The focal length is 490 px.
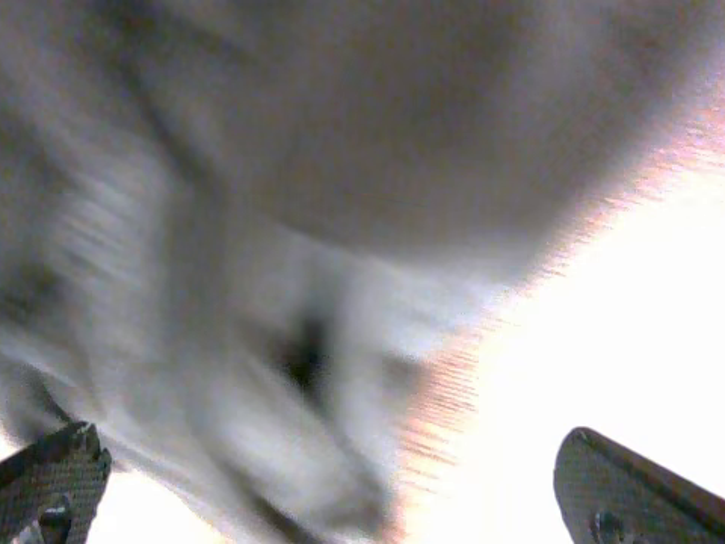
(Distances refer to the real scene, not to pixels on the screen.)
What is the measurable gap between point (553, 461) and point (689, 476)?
42mm

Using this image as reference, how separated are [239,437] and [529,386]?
0.387 feet

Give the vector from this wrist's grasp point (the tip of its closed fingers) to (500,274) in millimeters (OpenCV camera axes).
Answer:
(48, -34, 55)

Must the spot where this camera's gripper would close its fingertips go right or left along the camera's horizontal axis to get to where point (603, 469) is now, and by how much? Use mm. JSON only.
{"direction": "right", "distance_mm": 46}

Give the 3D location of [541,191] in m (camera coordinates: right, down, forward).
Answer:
(0.048, -0.022, 0.136)

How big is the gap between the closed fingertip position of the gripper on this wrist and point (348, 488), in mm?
124

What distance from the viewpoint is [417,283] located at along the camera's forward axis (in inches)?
6.15

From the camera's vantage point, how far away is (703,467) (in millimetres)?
168

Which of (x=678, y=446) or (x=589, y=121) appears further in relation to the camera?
(x=678, y=446)

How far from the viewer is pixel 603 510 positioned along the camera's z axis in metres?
0.083

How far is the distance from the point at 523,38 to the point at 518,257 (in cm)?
5.9

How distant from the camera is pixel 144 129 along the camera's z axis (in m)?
0.153

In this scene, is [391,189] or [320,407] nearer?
[391,189]

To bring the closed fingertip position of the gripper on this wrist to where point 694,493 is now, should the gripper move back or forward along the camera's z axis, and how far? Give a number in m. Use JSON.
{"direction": "back", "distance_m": 0.026}

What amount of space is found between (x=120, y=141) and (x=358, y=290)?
0.093 m

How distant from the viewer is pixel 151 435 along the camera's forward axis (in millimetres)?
216

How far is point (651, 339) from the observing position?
0.498 ft

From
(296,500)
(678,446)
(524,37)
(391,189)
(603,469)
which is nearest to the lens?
(603,469)

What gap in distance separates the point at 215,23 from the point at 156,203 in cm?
6.4

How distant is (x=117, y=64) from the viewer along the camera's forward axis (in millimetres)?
144

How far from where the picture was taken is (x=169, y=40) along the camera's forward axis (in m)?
0.139

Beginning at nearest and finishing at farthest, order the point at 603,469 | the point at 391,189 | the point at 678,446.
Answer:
the point at 603,469 → the point at 391,189 → the point at 678,446

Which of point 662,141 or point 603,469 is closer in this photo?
point 603,469

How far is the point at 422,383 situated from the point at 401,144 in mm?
85

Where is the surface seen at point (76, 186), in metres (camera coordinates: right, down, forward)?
(-0.104, -0.031, 0.170)

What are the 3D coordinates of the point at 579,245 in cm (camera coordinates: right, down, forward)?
(6.1, -0.8, 14.3)

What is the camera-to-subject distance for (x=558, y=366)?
0.532ft
